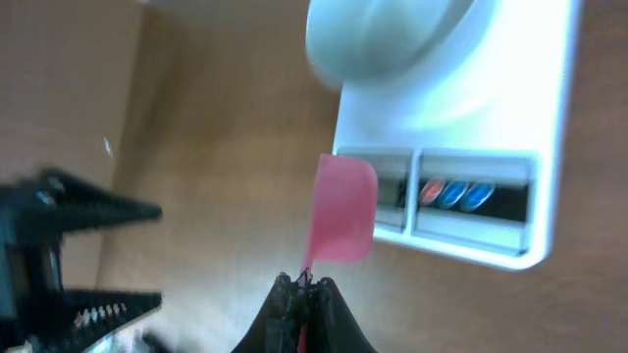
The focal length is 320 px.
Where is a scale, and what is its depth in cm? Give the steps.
Pixel: (452, 126)
Opposite edges: (338, 110), (561, 137)
Apparent span = √((561 − 338)² + (137 − 110)²) = 225 px
Physical span ≈ 15.4 cm
Distance = focal length × physical span ÷ apparent span = 320 × 15.4 ÷ 225 = 21.9 cm
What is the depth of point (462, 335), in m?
0.204
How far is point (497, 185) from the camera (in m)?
0.185
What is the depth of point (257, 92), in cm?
41.0
